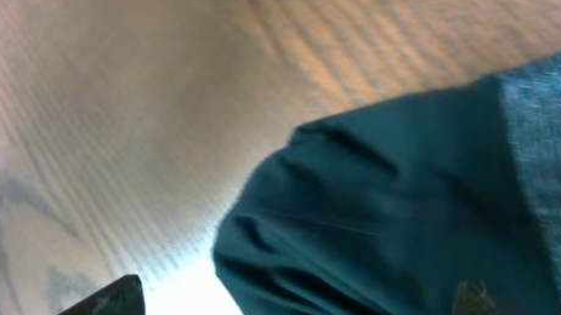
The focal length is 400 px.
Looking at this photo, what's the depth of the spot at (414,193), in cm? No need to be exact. approximately 21 centimeters
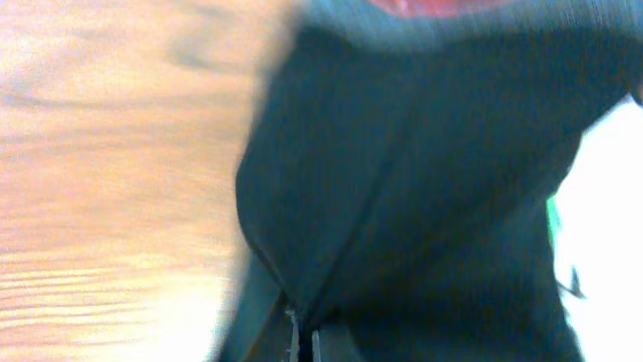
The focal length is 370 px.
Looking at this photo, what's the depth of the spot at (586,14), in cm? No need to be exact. approximately 22 centimeters
